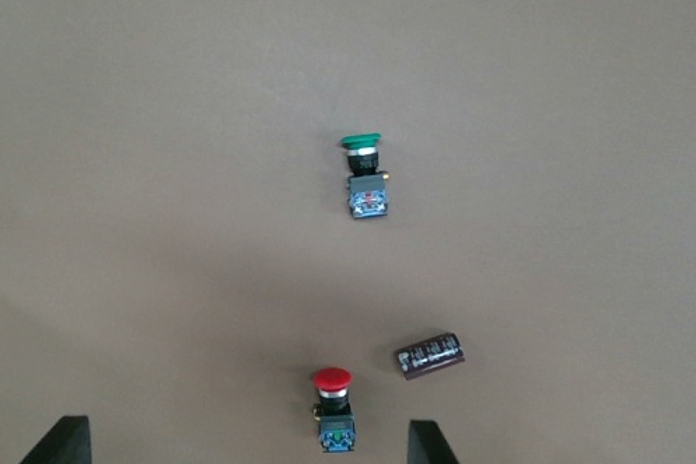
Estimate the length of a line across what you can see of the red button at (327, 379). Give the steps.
Actual span ≈ 3.6 cm
Endpoints: (314, 379), (350, 379)
Span in pixels = 350 - 314 = 36 px
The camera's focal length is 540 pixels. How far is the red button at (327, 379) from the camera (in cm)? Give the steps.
Distance = focal length · actual span / span in pixels = 540 · 3.6 / 36 = 54.0 cm
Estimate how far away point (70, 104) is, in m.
0.55
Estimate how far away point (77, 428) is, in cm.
14.8
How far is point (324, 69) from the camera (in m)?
0.53
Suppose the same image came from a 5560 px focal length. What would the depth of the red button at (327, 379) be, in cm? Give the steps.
Distance = focal length · actual span / span in pixels = 5560 · 3.6 / 36 = 556.0 cm
